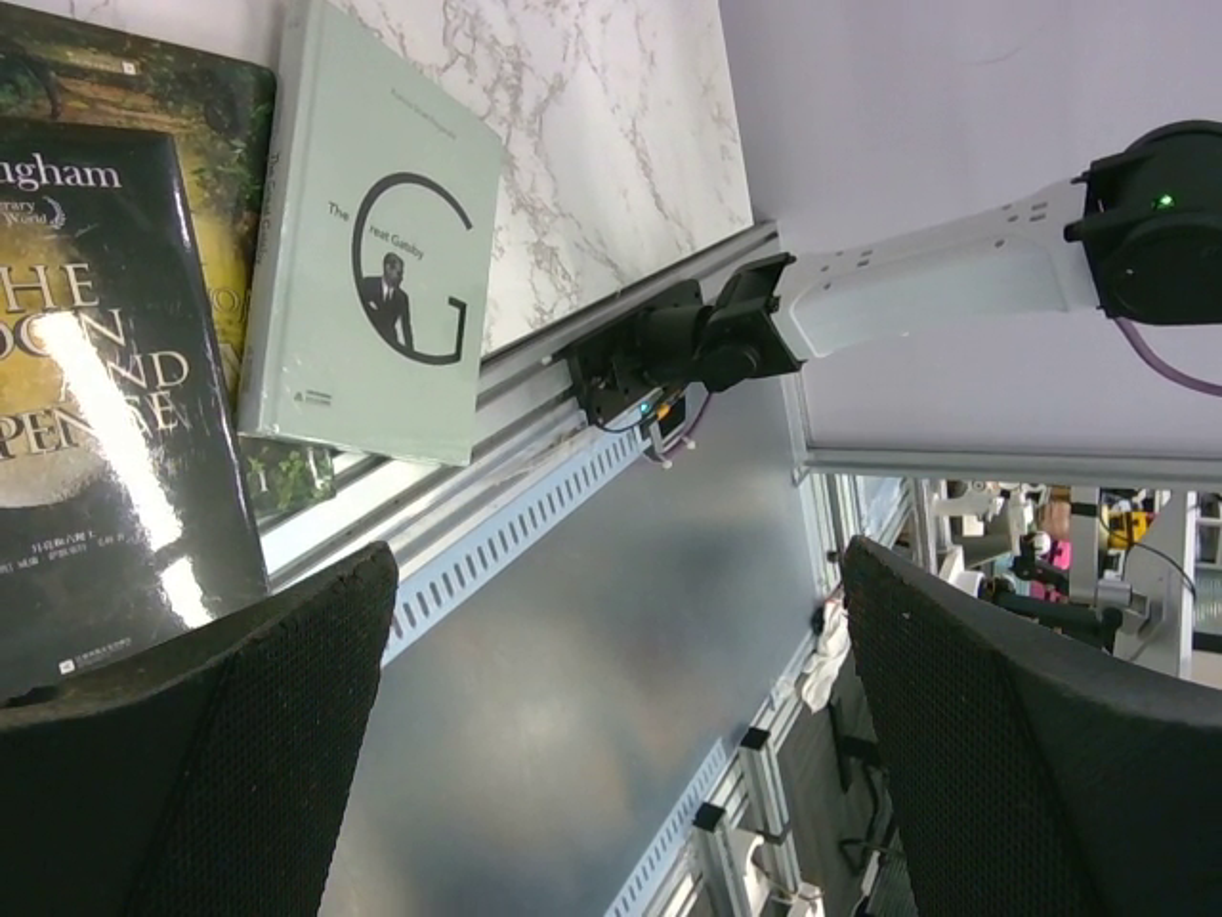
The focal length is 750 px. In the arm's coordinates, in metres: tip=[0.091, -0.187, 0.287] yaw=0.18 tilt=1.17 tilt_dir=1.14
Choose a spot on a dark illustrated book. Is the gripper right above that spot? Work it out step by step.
Dark illustrated book: at (128, 539)
Going straight down, the gripper lands at: (115, 500)
Gap right in the picture ≈ 0.004 m
Gap up in the picture ≈ -0.016 m
Picture right, in the arm's axes = (cos(yaw), sin(yaw)) = (cos(0.18), sin(0.18)) = (0.984, 0.179)
Picture up, in the arm's axes = (-sin(yaw), cos(yaw)) = (-0.179, 0.984)
Move = gap right × picture right + gap up × picture up = 0.004 × (0.984, 0.179) + (-0.016) × (-0.179, 0.984) = (0.007, -0.015) m
New position = tip + move = (0.091, -0.187) + (0.007, -0.015) = (0.098, -0.202) m
Length of the move = √(0.007² + (-0.015)²) = 0.017 m
Lined up (within 0.02 m)? 0.017 < 0.02, so yes
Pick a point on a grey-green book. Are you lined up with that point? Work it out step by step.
Grey-green book: at (384, 170)
Going straight down, the gripper lands at: (115, 500)
Gap right in the picture ≈ 0.129 m
Gap up in the picture ≈ 0.168 m
Picture right, in the arm's axes = (cos(yaw), sin(yaw)) = (cos(0.18), sin(0.18)) = (0.984, 0.179)
Picture up, in the arm's axes = (-sin(yaw), cos(yaw)) = (-0.179, 0.984)
Move = gap right × picture right + gap up × picture up = 0.129 × (0.984, 0.179) + 0.168 × (-0.179, 0.984) = (0.097, 0.188) m
New position = tip + move = (0.091, -0.187) + (0.097, 0.188) = (0.188, 0.001) m
Length of the move = √(0.097² + 0.188²) = 0.212 m
Lined up (within 0.02 m)? 0.212 ≥ 0.02, so no
